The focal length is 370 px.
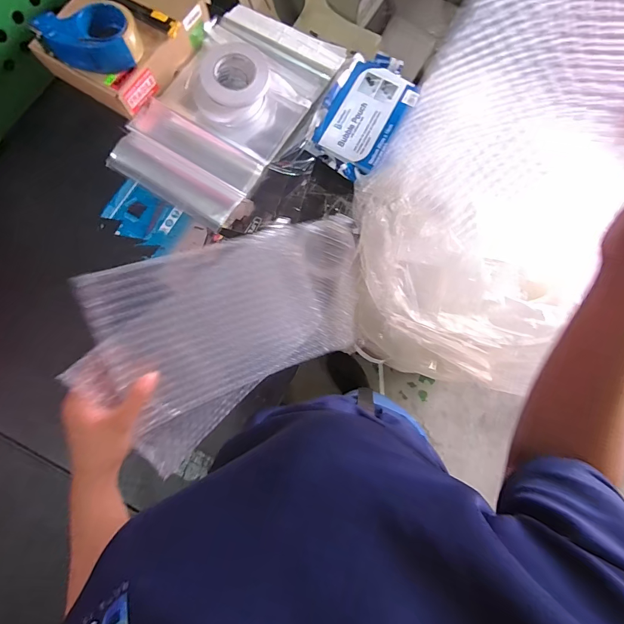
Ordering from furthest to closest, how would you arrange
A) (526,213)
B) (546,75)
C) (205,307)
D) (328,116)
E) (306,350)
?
(526,213) > (328,116) > (306,350) > (205,307) > (546,75)

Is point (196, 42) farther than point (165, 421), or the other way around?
point (196, 42)

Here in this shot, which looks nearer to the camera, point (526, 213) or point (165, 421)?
point (165, 421)

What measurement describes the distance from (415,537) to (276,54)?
86.0 cm

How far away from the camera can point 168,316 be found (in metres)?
0.40

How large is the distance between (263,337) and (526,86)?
36.1 centimetres

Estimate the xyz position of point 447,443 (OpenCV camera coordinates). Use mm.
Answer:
(499, 476, 1368)

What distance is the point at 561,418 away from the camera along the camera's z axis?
312 mm

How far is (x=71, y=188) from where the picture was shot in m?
0.73

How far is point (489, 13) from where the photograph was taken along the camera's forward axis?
0.737 feet

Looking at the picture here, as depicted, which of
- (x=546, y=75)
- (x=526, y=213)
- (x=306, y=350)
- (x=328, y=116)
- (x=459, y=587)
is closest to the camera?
(x=459, y=587)

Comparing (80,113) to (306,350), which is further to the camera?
(80,113)

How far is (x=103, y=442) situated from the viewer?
1.217 ft

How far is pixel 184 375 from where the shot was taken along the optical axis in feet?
1.41

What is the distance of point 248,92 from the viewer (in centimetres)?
68.1

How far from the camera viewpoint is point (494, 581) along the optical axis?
155 mm

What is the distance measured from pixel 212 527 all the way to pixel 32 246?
725mm

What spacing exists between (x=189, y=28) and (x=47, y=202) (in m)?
0.44

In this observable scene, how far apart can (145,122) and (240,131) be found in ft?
0.63

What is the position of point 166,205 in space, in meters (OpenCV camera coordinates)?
(-0.279, -0.206, 0.701)

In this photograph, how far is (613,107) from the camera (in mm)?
244

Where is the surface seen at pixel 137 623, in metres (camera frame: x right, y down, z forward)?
(-0.091, 0.163, 0.204)

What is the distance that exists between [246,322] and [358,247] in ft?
1.01
